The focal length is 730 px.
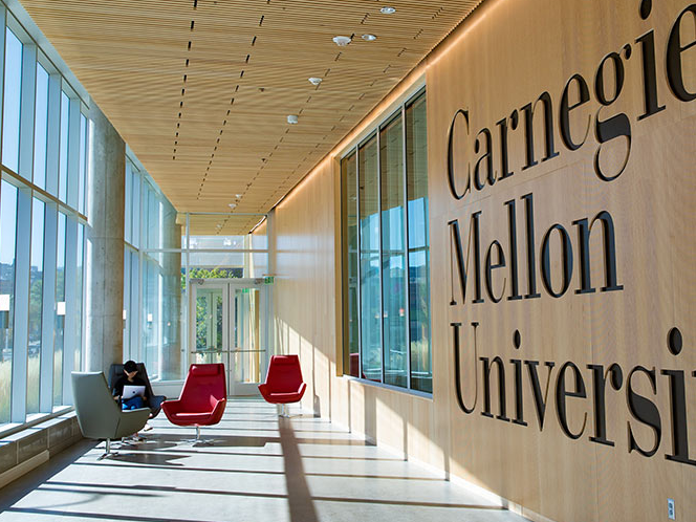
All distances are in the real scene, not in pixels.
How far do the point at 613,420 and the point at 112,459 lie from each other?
624cm

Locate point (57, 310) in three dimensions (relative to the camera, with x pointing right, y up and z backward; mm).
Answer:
(-3799, -654, -9815)

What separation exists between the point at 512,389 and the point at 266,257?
12143mm

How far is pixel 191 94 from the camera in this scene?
8.19m

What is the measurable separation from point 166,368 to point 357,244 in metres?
7.29

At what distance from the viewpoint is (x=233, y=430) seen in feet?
35.9

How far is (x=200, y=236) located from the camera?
673 inches

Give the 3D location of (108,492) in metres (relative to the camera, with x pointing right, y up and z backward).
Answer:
(-2.19, -2.12, -6.84)

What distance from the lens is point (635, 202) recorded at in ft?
13.6

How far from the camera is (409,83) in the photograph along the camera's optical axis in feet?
26.2

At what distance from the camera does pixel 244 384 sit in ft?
53.6

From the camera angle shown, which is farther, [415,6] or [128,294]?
[128,294]

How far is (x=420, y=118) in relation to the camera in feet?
26.1

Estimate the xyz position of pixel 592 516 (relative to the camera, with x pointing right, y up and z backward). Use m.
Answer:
(1.55, -1.62, -4.53)

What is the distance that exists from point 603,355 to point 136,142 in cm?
768

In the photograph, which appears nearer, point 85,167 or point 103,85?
point 103,85

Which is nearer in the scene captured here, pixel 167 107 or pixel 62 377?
pixel 167 107

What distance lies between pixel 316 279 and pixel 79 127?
172 inches

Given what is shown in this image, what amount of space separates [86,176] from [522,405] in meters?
8.31

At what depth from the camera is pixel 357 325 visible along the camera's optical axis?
10.5 meters

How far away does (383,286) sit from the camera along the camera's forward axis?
916 cm

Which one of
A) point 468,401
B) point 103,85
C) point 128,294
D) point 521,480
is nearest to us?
point 521,480

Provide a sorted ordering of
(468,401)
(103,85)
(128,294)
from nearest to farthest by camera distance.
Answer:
(468,401) → (103,85) → (128,294)
